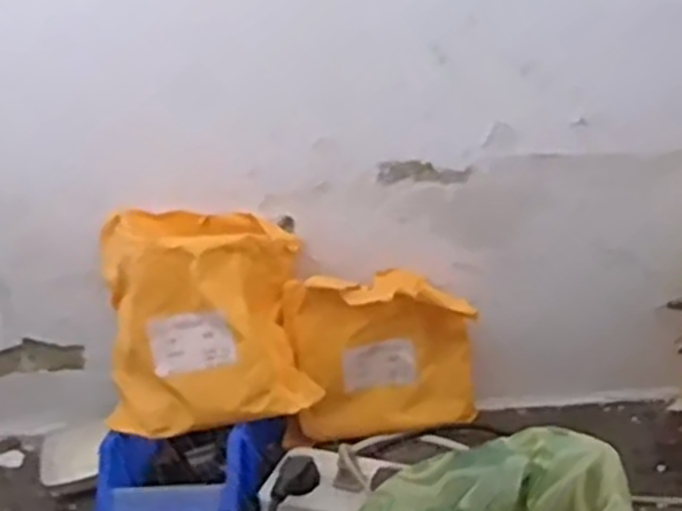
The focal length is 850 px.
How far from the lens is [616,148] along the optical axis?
0.74 m

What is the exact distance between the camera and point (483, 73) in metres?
0.74

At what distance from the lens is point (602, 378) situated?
84.7cm

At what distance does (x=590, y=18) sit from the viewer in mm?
704

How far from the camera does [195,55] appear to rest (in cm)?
78.9

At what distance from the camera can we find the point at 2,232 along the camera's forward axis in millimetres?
900

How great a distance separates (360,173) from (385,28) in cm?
13.0

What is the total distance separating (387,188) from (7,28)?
1.160ft

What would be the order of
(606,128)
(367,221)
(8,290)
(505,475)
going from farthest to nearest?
(8,290) > (367,221) > (606,128) > (505,475)

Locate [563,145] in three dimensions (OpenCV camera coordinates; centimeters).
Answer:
(19.8, -9.9, 74.8)

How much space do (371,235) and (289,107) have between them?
13.6 centimetres

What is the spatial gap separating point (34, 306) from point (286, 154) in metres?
0.31

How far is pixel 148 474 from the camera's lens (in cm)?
79.8

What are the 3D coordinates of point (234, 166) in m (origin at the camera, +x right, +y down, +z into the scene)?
(-0.094, -0.081, 0.827)

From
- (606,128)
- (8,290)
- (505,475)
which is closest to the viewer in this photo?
(505,475)

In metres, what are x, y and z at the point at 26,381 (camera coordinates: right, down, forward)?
(-0.312, 0.130, 0.941)

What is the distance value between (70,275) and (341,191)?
11.51 inches

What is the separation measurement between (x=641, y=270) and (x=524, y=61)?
0.762 feet

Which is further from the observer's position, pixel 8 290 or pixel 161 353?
pixel 8 290

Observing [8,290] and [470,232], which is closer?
[470,232]

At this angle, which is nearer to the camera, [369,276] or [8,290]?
[369,276]

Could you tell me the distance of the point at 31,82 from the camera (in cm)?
84.3

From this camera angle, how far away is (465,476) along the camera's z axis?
0.59 m
